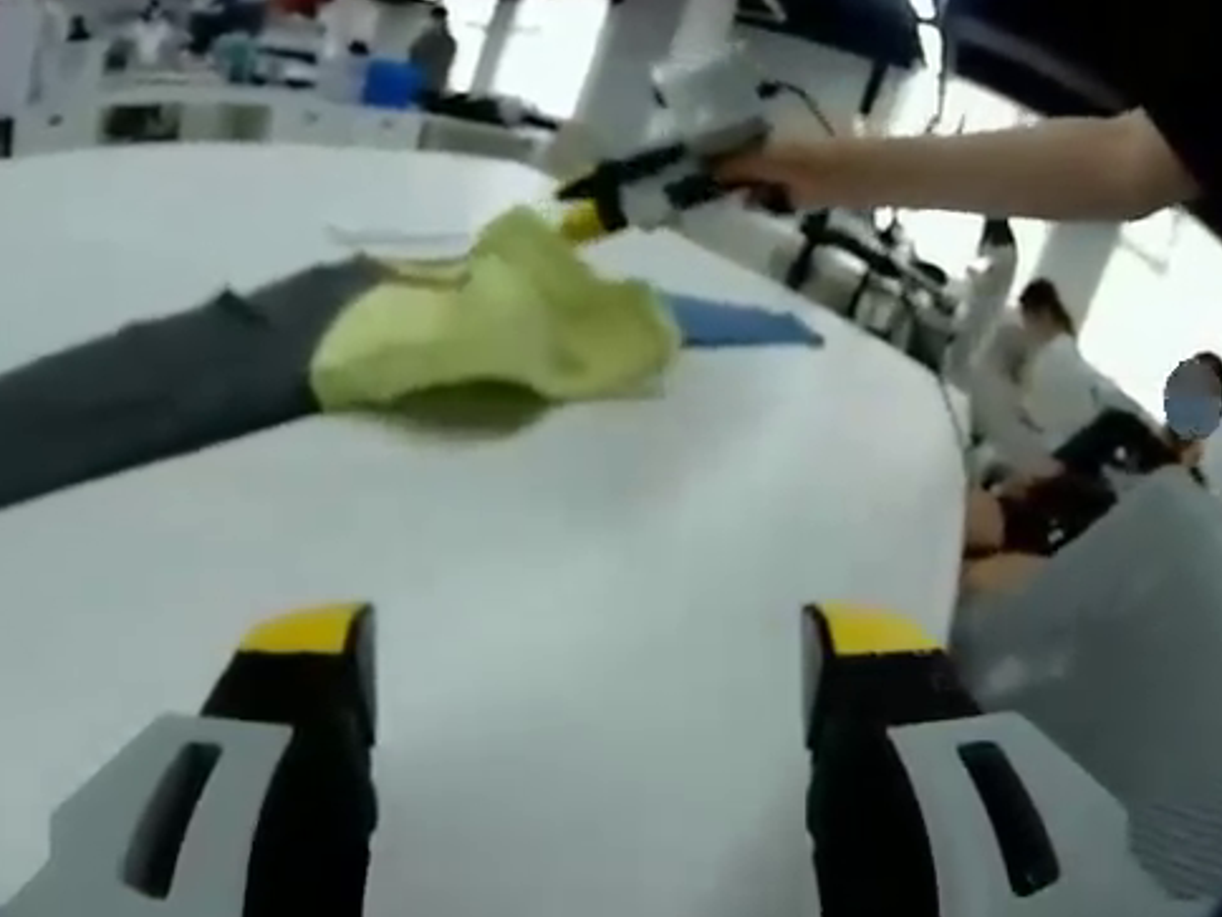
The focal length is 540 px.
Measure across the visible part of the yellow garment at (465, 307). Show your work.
Physical span ~ 22.9 cm
Opposite edges: (344, 312), (660, 301)
Apparent span = sqrt((660 - 344)**2 + (312 - 301)**2) = 316 px
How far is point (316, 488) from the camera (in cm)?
20.2
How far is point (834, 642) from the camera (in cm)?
8.9
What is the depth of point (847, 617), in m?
0.097
